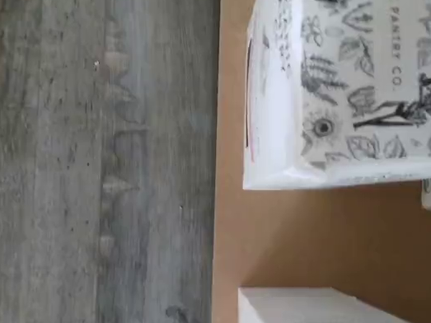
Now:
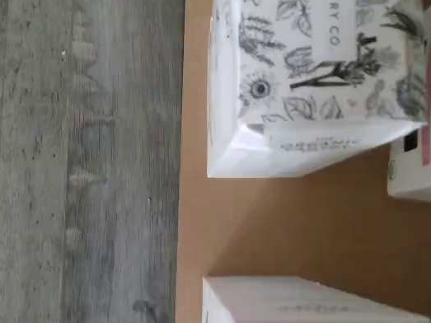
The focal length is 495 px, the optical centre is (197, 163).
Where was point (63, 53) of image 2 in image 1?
[96, 63]
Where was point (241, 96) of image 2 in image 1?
[303, 135]
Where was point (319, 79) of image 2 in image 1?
[382, 119]
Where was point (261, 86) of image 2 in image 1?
[324, 125]
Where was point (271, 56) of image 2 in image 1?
[334, 95]
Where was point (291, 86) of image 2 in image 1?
[354, 126]
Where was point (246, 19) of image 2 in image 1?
[309, 59]
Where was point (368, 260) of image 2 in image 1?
[401, 272]
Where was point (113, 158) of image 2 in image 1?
[145, 167]
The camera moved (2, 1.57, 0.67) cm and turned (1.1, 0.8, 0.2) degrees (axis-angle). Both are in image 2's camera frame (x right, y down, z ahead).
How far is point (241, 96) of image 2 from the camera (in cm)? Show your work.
Same point in image 1: (303, 135)
Lens distortion: small
Without the rotation = (303, 135) rotated by (-1.1, -0.8, -0.2) degrees = (296, 144)
Parallax in x = 296 − 241 = 55 px
Pixels from centre = 296 − 197 = 99 px
Depth = (focal length × move right − pixels from centre × move ahead) ÷ parallax = (495 × 2 − 99 × 0.67) ÷ 55 = (990 − 66.33) ÷ 55 = 923.67 ÷ 55 = 16.8 cm
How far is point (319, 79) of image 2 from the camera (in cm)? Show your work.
Same point in image 1: (382, 119)
Lens distortion: small
Without the rotation = (382, 119) rotated by (-1.1, -0.8, -0.2) degrees = (374, 128)
Parallax in x = 374 − 319 = 55 px
Pixels from centre = 374 − 197 = 177 px
Depth = (focal length × move right − pixels from centre × move ahead) ÷ parallax = (495 × 2 − 177 × 0.67) ÷ 55 = (990 − 118.59) ÷ 55 = 871.41 ÷ 55 = 15.8 cm
